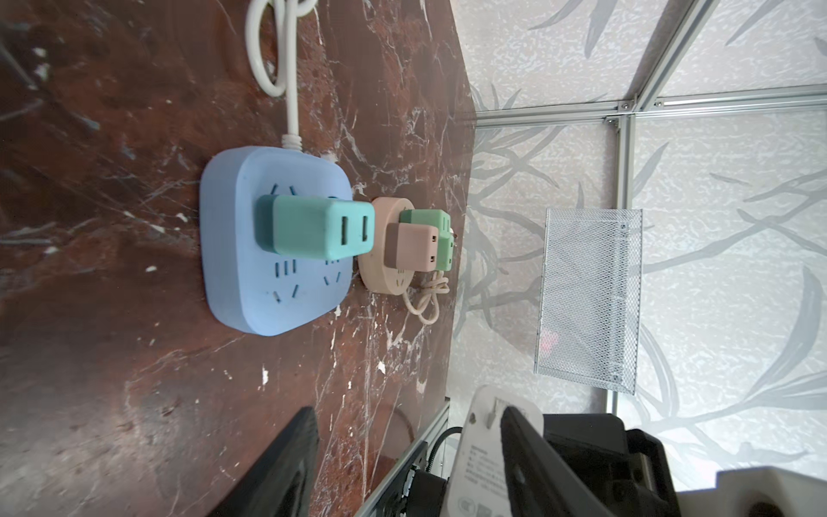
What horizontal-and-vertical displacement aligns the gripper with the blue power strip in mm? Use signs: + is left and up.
+75, +2
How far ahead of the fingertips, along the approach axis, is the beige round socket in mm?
190
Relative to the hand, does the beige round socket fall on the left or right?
left
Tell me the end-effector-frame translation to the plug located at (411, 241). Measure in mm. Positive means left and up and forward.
-3, -21, +186
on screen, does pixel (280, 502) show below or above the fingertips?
below
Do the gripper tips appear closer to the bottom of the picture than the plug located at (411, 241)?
yes
